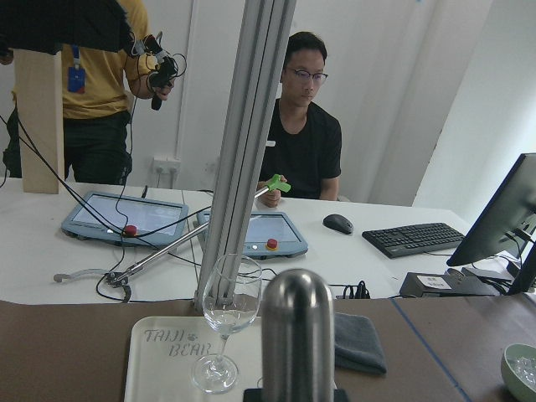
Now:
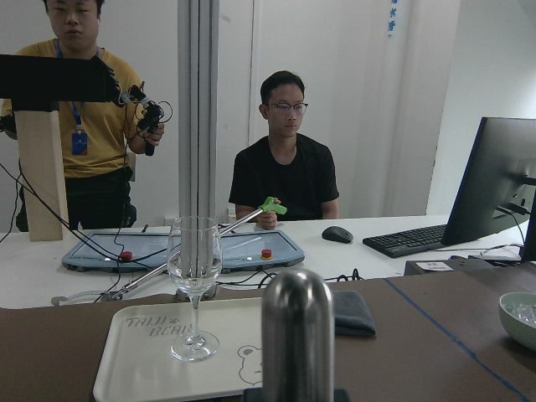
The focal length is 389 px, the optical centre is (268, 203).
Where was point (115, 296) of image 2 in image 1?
[120, 278]
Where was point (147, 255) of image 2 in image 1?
[151, 231]
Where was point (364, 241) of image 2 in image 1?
[364, 234]
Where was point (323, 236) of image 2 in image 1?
[324, 223]
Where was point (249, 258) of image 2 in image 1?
[255, 246]
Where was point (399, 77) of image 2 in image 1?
[418, 49]
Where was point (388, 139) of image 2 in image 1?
[393, 112]
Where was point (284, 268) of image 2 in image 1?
[287, 259]
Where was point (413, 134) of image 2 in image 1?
[420, 112]
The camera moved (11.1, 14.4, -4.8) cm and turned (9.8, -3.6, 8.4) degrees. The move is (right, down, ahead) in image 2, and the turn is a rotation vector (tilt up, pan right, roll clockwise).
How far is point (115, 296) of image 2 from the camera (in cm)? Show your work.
In image 1: (120, 278)
Lens distortion: small
With the camera's turn undone = (120, 278) rotated by (-9.8, 3.6, -8.4) degrees = (158, 368)
Parallax in y = 368 − 296 = 72 px
Pixels from centre = 368 − 203 = 165 px
Depth = (focal length × move down − pixels from centre × move ahead) / parallax = (389 × 14.4 − 165 × (-4.8)) / 72 = (5601.6 − (-792)) / 72 = 6393.6 / 72 = 88.8 cm
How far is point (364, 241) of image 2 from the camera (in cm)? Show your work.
In image 1: (364, 234)
Lens distortion: small
With the camera's turn undone = (364, 234) rotated by (-9.8, 3.6, -8.4) degrees = (402, 286)
Parallax in y = 286 − 241 = 45 px
Pixels from centre = 286 − 203 = 83 px
Depth = (focal length × move down − pixels from centre × move ahead) / parallax = (389 × 14.4 − 83 × (-4.8)) / 45 = (5601.6 − (-398.4)) / 45 = 6000 / 45 = 133.3 cm
